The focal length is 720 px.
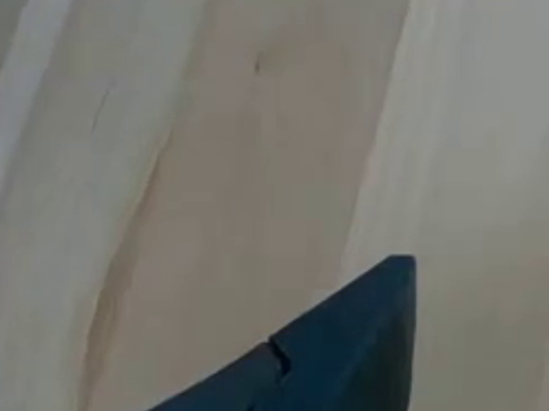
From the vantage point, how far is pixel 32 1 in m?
0.196

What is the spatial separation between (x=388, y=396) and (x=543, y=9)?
106 millimetres

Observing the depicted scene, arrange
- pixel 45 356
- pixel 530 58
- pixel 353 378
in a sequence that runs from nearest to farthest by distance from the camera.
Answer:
pixel 353 378 < pixel 530 58 < pixel 45 356

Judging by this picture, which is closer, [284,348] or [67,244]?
[284,348]

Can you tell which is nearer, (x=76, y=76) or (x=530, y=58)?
(x=530, y=58)

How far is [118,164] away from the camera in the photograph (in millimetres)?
180

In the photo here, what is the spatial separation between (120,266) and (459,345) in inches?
3.09

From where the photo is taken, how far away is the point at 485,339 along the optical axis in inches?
5.82

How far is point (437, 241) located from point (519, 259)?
18mm

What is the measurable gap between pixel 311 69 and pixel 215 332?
0.063 metres

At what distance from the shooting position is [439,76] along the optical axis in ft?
0.526

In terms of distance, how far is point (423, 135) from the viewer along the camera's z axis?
15.9 centimetres

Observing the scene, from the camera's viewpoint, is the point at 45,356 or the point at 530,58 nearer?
the point at 530,58

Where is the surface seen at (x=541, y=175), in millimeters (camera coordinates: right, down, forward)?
(58, -6, 149)

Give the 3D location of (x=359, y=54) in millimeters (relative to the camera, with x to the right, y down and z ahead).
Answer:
(20, -36, 167)

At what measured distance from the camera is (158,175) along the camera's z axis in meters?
0.177

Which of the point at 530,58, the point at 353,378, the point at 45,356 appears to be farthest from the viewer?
the point at 45,356

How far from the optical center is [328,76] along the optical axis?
0.168m

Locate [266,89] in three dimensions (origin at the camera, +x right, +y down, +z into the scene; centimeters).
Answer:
(-0.1, -2.7, 17.3)

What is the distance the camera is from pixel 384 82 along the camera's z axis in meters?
0.164

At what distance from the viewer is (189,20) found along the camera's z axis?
0.596ft

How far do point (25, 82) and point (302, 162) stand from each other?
73 millimetres

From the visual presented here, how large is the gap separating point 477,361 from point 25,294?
4.06 inches
